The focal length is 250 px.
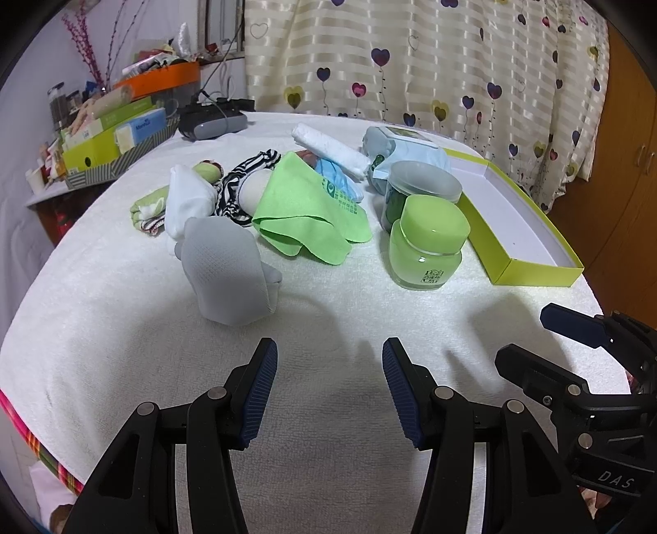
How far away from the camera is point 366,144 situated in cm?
31.7

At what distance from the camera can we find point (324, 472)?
4.02 inches

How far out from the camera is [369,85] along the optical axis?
61.1 centimetres

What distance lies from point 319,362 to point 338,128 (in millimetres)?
489

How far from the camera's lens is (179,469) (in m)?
0.091

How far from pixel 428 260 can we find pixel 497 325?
3.39 inches

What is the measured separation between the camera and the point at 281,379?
13.7 cm

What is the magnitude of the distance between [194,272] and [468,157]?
45.5 centimetres

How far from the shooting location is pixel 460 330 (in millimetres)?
166

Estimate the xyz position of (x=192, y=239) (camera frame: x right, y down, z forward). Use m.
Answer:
(-0.083, -0.024, 0.138)

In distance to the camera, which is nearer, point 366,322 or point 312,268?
point 366,322

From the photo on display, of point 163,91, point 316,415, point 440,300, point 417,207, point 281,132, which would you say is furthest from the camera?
point 163,91

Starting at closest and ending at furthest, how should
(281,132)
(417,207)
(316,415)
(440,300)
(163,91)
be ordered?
(316,415)
(417,207)
(440,300)
(281,132)
(163,91)

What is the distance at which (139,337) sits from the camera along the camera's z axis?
0.141 meters

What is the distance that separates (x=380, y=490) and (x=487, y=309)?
16.0 centimetres

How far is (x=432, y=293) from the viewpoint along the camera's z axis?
0.618 ft

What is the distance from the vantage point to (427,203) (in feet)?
0.546

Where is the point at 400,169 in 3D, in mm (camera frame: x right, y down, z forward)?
(66, -100, 210)

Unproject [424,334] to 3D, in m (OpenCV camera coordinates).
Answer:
(0.067, 0.039, 0.163)

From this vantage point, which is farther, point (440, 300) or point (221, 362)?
point (440, 300)

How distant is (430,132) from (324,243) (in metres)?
0.776

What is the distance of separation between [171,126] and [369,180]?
563 mm

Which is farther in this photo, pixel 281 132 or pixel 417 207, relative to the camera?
pixel 281 132
